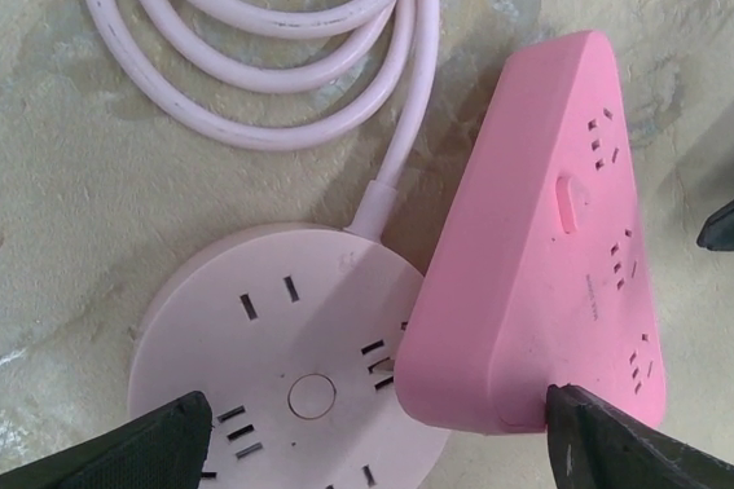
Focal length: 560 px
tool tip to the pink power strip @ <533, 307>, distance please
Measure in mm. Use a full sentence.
The gap from the gripper tips to the pink power strip @ <533, 307> is around 46 mm.
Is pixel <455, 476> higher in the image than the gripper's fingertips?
No.
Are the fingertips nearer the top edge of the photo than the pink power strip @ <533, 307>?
No.
